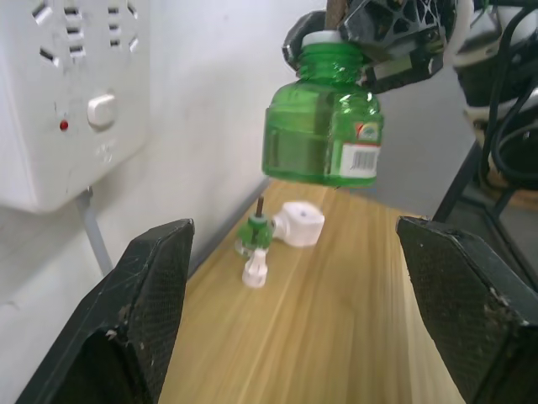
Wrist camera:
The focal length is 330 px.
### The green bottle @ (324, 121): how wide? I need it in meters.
0.041

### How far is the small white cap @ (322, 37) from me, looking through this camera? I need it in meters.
0.119

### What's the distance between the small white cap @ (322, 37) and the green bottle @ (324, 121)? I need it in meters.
0.030

